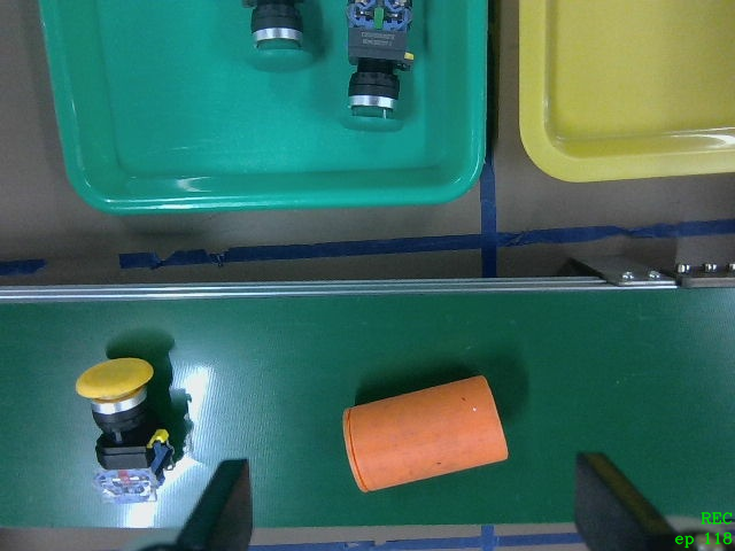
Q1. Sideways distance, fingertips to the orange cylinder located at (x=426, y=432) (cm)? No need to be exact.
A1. right by 2 centimetres

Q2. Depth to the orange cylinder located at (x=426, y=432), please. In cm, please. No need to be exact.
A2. around 28 centimetres

